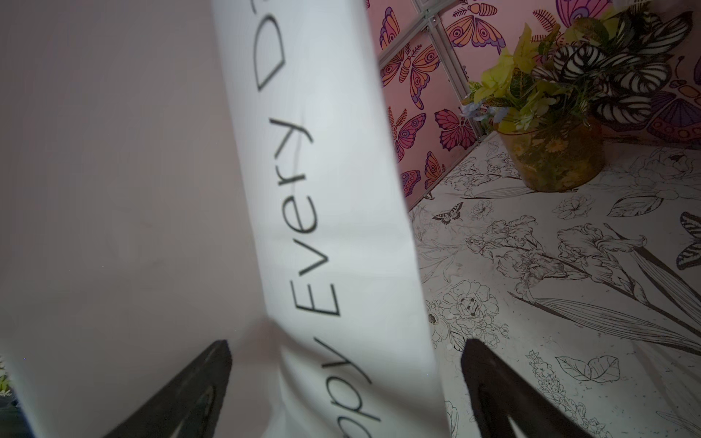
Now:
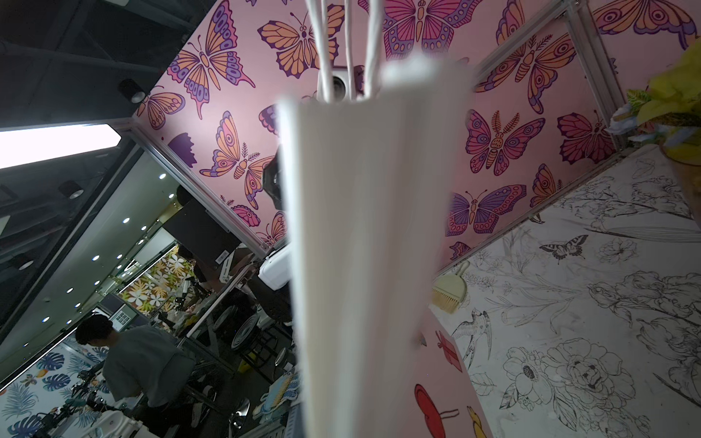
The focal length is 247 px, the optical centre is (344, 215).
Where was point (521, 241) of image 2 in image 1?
[419, 216]
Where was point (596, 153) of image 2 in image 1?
[464, 141]
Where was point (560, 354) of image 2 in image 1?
[451, 297]
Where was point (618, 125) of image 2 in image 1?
[466, 109]
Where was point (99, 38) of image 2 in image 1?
out of view
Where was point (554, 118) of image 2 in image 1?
[432, 113]
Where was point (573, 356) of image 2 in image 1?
[459, 295]
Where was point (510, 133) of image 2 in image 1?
[402, 126]
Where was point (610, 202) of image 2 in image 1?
[474, 175]
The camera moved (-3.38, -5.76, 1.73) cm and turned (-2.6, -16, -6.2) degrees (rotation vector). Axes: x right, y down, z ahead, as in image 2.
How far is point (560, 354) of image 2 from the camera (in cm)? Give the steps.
Match in image 1: (451, 297)
Lens distortion: small, but non-square pixels can throw off triangulation
Estimated depth: about 44.2 cm
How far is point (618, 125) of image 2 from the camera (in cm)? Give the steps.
Match in image 1: (466, 109)
Lens distortion: small, but non-square pixels can throw off triangulation
Estimated depth: about 40.0 cm
